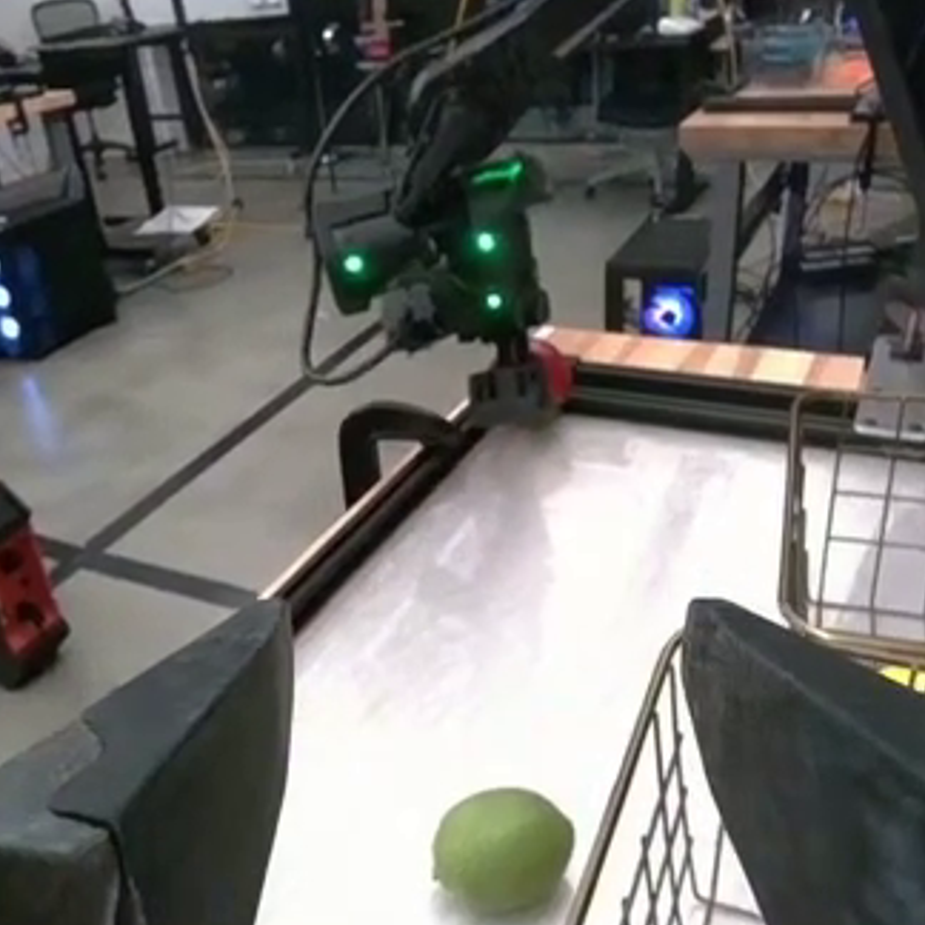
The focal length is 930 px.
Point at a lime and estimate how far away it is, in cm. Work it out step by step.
Location: (501, 849)
Endpoints: (503, 789), (503, 920)
Size in pixels = 920 - 789 = 131 px
Physical size ≈ 5.4 cm
Depth = focal length × physical size / size in pixels = 930 × 5.4 / 131 = 38.3 cm
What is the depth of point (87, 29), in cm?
407.9
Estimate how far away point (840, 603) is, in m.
0.550
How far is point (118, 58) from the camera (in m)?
3.883
